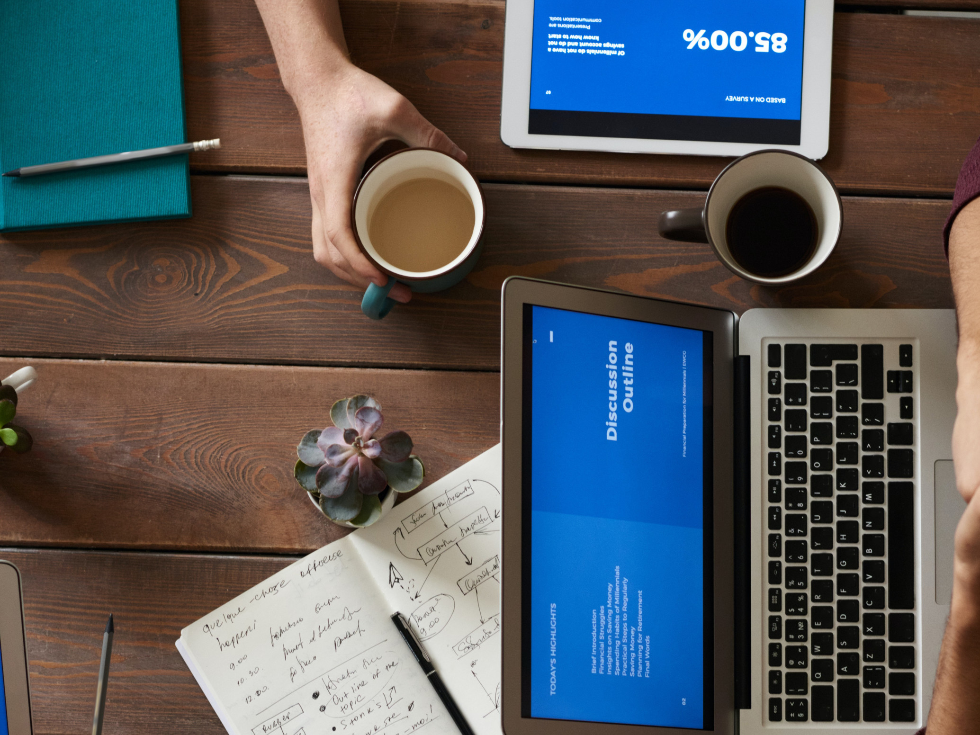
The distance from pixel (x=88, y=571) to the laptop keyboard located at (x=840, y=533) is 54 centimetres.
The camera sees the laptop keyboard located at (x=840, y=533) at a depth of 104 centimetres.
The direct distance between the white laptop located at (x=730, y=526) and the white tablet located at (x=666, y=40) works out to 36 centimetres.
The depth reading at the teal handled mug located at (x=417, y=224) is 104 centimetres.
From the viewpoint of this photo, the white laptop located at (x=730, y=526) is 103 centimetres away.
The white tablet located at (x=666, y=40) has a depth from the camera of 109 centimetres.
